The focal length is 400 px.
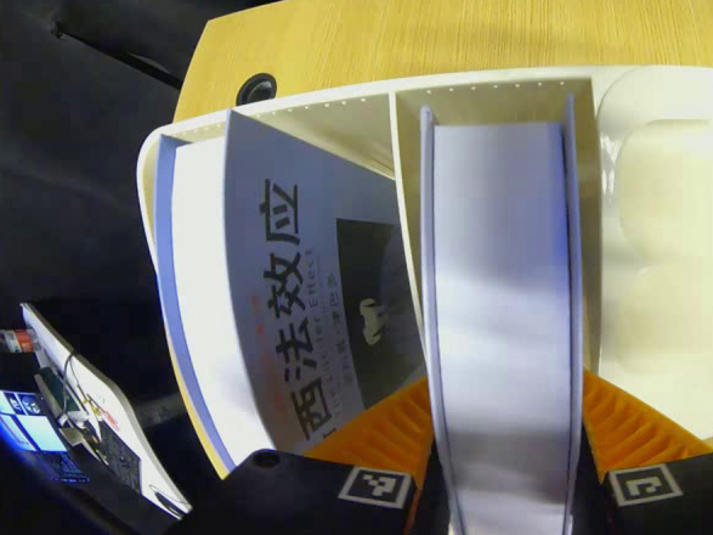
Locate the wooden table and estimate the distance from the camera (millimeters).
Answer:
(508, 20), 265 millimeters

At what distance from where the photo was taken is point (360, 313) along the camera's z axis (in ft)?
0.567

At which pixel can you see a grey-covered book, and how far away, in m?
(303, 281), 0.135 m

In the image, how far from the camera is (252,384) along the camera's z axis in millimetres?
107

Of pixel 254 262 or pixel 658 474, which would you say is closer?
pixel 658 474

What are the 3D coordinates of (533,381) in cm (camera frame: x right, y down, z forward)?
(4.4, 3.6, 9.2)

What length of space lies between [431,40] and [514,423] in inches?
13.77

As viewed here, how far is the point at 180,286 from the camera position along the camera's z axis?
114 mm

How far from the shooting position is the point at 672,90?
0.291ft

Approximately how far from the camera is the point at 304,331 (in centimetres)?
13.4

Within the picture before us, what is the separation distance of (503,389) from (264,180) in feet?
0.319

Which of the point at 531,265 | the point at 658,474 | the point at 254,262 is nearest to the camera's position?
the point at 658,474

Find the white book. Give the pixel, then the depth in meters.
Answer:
(502,304), 0.094 meters

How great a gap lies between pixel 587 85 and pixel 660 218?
6.6 centimetres

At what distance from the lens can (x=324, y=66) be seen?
1.115 feet

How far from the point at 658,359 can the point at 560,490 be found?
9.0 centimetres

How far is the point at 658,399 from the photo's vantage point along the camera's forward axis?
0.450ft

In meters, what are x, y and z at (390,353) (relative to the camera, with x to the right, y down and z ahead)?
(0.015, 0.051, 0.199)

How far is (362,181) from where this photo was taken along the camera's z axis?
0.178m

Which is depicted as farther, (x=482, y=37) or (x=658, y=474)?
(x=482, y=37)
